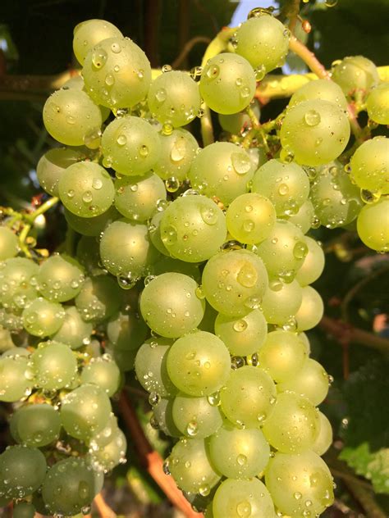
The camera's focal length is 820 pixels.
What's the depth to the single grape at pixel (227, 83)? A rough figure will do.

189 mm

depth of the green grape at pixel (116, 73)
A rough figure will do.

185 mm

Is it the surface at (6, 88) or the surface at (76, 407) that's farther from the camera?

The surface at (6, 88)

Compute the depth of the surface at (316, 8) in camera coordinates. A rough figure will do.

283 mm

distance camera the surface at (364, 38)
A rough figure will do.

273 mm

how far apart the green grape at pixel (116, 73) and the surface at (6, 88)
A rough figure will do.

81 mm

